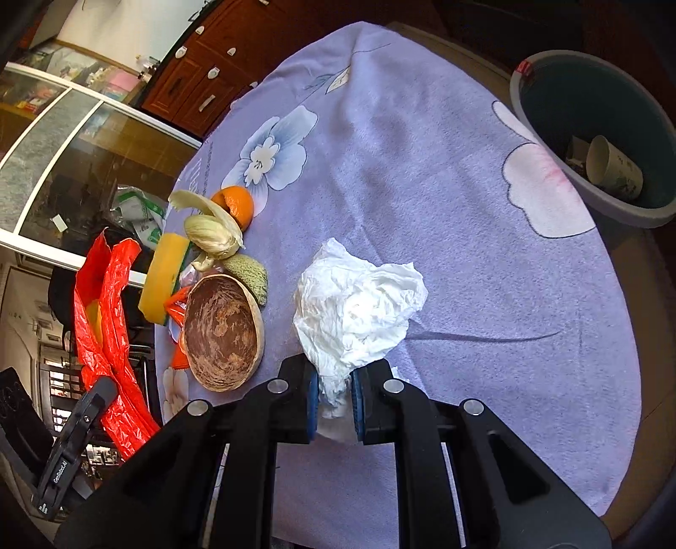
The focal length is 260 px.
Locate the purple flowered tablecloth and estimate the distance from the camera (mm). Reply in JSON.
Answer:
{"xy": [423, 169], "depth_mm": 158}

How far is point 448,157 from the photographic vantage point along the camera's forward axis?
14.8cm

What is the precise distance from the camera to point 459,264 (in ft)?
0.431

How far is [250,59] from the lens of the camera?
911 millimetres

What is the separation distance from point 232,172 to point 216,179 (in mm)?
54

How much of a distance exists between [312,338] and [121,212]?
4.337 ft

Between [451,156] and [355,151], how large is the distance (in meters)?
0.080

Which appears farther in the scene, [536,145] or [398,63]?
[398,63]

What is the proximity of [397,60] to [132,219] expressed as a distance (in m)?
1.326

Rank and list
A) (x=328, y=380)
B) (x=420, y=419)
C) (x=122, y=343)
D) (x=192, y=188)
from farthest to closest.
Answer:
(x=192, y=188) → (x=122, y=343) → (x=328, y=380) → (x=420, y=419)

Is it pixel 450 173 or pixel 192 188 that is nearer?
pixel 450 173

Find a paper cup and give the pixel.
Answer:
(613, 169)

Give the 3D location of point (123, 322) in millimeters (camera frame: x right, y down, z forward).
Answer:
(-153, 37, 140)

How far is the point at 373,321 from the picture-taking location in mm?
92

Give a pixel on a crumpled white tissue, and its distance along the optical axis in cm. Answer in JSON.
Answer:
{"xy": [355, 308], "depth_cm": 9.2}

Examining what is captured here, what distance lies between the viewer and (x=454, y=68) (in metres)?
0.161

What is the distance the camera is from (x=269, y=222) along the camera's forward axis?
24.3 centimetres

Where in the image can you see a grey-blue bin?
[592, 135]

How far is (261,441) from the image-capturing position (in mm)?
53

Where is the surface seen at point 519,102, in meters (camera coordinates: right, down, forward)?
(0.184, -0.168, 0.166)

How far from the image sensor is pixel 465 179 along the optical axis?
0.138m
